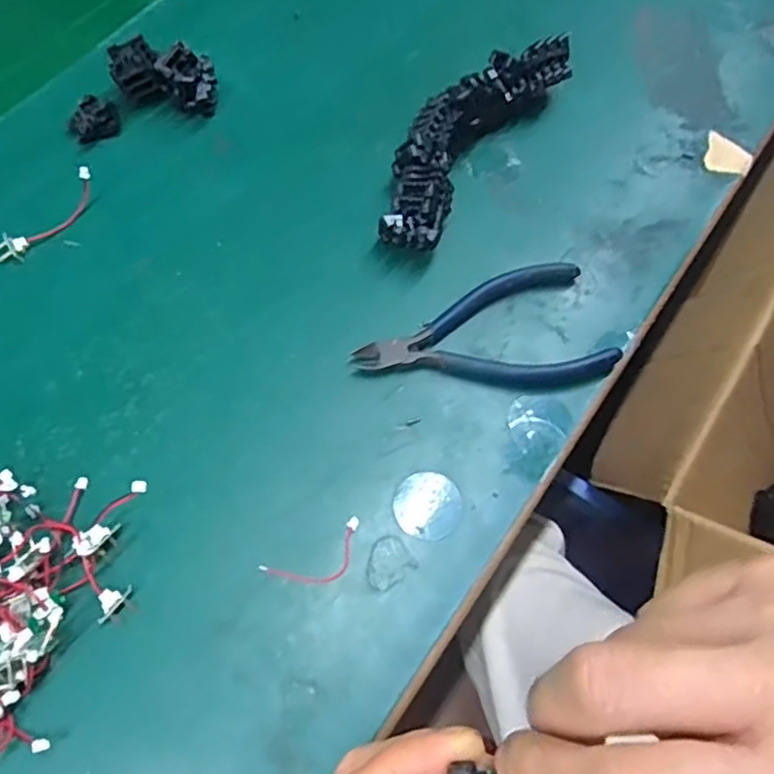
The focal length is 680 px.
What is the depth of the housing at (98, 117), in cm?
36.3
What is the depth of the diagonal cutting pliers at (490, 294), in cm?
32.0
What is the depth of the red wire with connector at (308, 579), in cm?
27.4
